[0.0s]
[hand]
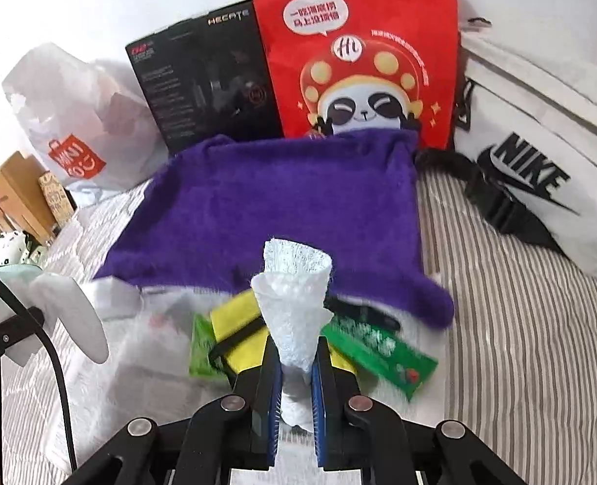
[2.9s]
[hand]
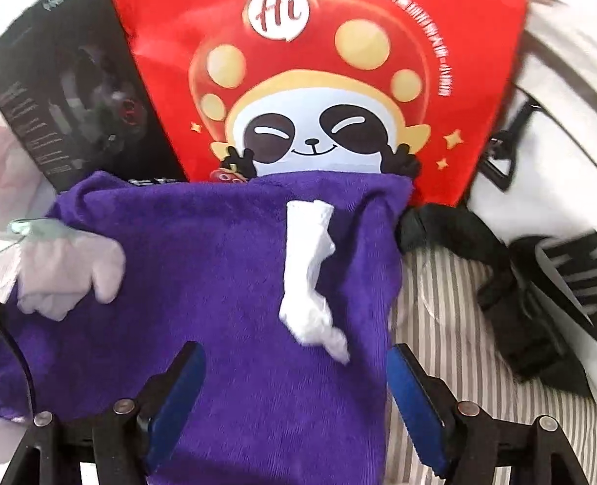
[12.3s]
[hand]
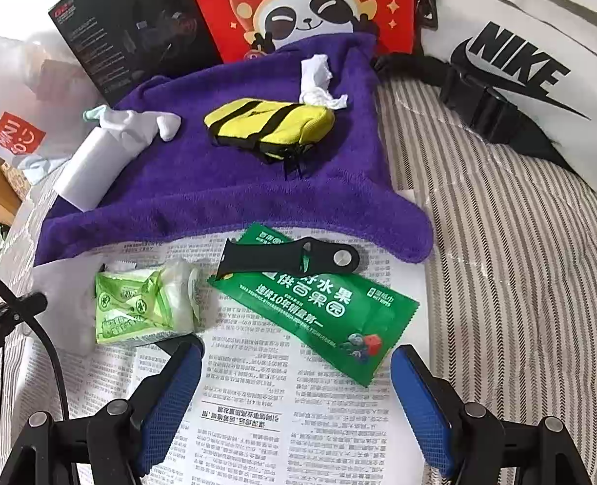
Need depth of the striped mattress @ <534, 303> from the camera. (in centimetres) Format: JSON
{"answer_cm": 14.5}

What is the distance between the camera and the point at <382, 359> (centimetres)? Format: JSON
{"answer_cm": 14.8}

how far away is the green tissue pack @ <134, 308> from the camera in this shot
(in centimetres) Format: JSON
{"answer_cm": 16.9}

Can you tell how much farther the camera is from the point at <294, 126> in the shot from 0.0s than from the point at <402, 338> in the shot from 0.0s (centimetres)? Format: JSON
{"answer_cm": 17.0}

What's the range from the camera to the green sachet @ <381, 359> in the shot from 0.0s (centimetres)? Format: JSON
{"answer_cm": 18.8}

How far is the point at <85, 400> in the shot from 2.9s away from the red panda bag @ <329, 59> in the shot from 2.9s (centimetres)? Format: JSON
{"answer_cm": 28.2}

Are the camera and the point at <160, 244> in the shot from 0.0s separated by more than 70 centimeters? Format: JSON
{"answer": false}

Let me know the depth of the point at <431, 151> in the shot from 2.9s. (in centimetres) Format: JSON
{"answer_cm": 17.5}

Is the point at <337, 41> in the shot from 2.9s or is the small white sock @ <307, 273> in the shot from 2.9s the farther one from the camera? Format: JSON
{"answer": "small white sock @ <307, 273> in the shot from 2.9s"}

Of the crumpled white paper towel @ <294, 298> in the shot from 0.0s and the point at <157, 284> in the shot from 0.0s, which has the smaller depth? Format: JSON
{"answer": "crumpled white paper towel @ <294, 298> in the shot from 0.0s"}

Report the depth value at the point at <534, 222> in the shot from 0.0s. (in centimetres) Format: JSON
{"answer_cm": 25.1}

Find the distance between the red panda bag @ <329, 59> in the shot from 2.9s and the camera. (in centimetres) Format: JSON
{"answer_cm": 14.0}

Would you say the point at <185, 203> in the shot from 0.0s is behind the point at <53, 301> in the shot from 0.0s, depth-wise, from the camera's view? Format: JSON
{"answer": true}

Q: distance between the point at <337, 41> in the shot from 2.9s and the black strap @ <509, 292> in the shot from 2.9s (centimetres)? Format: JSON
{"answer_cm": 17.9}

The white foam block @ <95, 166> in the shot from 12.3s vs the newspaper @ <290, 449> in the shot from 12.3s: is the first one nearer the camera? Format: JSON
{"answer": false}

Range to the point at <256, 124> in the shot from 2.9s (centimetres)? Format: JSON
{"answer_cm": 18.3}

